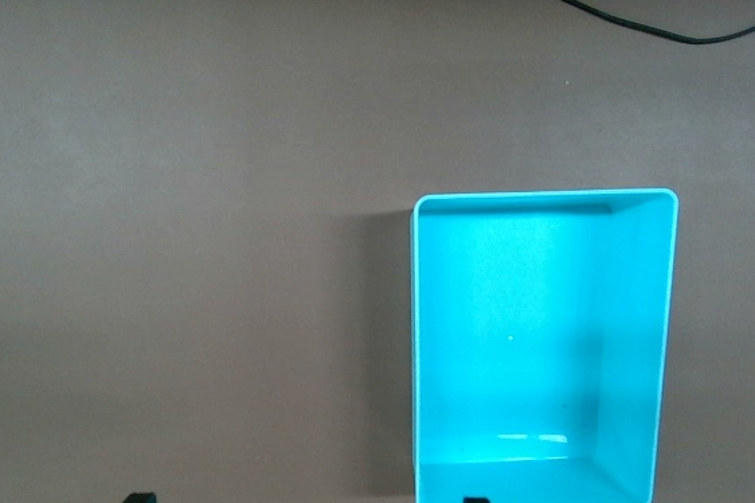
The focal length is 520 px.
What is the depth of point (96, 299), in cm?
58.2
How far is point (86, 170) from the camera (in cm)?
55.6
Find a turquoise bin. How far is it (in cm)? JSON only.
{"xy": [540, 296], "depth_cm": 59.0}
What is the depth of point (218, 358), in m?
0.597
